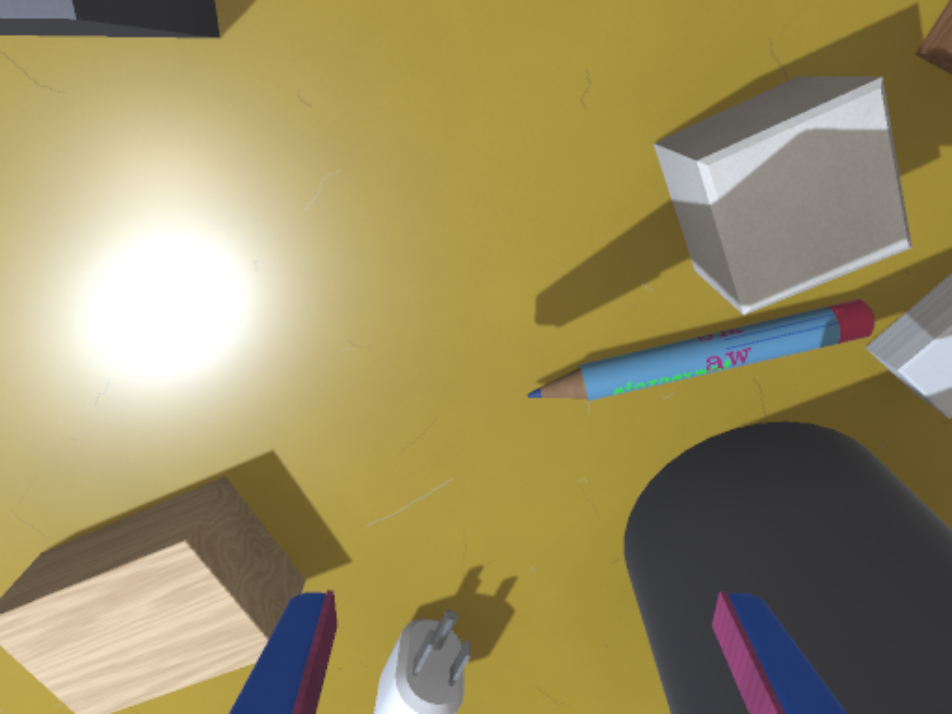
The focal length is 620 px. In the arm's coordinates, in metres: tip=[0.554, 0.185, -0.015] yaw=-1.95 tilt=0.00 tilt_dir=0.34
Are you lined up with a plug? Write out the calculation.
Plug: at (421, 677)
Spot straight below the gripper: (506, 402)
Gap right in the picture ≈ -0.027 m
Gap up in the picture ≈ -0.087 m
Picture right, in the arm's axes = (cos(yaw), sin(yaw)) = (cos(-1.95), sin(-1.95)) = (-0.370, -0.929)
Picture up, in the arm's axes = (-sin(yaw), cos(yaw)) = (0.929, -0.370)
Move = gap right × picture right + gap up × picture up = -0.027 × (-0.370, -0.929) + (-0.087) × (0.929, -0.370) = (-0.071, 0.057) m
Target = tip + move = (0.554, 0.185) + (-0.071, 0.057) = (0.483, 0.242) m
Distance to move = √((-0.071)² + 0.057²) = 0.091 m
Lined up (within 0.02 m)? 0.091 ≥ 0.02, so no
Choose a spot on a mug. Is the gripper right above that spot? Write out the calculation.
Mug: at (804, 558)
Spot straight below the gripper: (506, 402)
Gap right in the picture ≈ 0.067 m
Gap up in the picture ≈ -0.011 m
Picture right, in the arm's axes = (cos(yaw), sin(yaw)) = (cos(-1.95), sin(-1.95)) = (-0.370, -0.929)
Picture up, in the arm's axes = (-sin(yaw), cos(yaw)) = (0.929, -0.370)
Move = gap right × picture right + gap up × picture up = 0.067 × (-0.370, -0.929) + (-0.011) × (0.929, -0.370) = (-0.035, -0.058) m
Target = tip + move = (0.554, 0.185) + (-0.035, -0.058) = (0.519, 0.127) m
Distance to move = √((-0.035)² + (-0.058)²) = 0.068 m
Lined up (within 0.02 m)? 0.068 ≥ 0.02, so no
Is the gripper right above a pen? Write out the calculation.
Pen: at (714, 352)
Spot straight below the gripper: (506, 402)
Gap right in the picture ≈ 0.056 m
Gap up in the picture ≈ 0.021 m
Picture right, in the arm's axes = (cos(yaw), sin(yaw)) = (cos(-1.95), sin(-1.95)) = (-0.370, -0.929)
Picture up, in the arm's axes = (-sin(yaw), cos(yaw)) = (0.929, -0.370)
Move = gap right × picture right + gap up × picture up = 0.056 × (-0.370, -0.929) + 0.021 × (0.929, -0.370) = (-0.001, -0.060) m
Target = tip + move = (0.554, 0.185) + (-0.001, -0.060) = (0.553, 0.125) m
Distance to move = √((-0.001)² + (-0.060)²) = 0.060 m
Lined up (within 0.02 m)? 0.060 ≥ 0.02, so no
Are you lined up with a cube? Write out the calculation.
Cube: at (789, 188)
Spot straight below the gripper: (506, 402)
Gap right in the picture ≈ 0.054 m
Gap up in the picture ≈ 0.070 m
Picture right, in the arm's axes = (cos(yaw), sin(yaw)) = (cos(-1.95), sin(-1.95)) = (-0.370, -0.929)
Picture up, in the arm's axes = (-sin(yaw), cos(yaw)) = (0.929, -0.370)
Move = gap right × picture right + gap up × picture up = 0.054 × (-0.370, -0.929) + 0.070 × (0.929, -0.370) = (0.045, -0.076) m
Target = tip + move = (0.554, 0.185) + (0.045, -0.076) = (0.599, 0.109) m
Distance to move = √(0.045² + (-0.076)²) = 0.088 m
Lined up (within 0.02 m)? 0.088 ≥ 0.02, so no
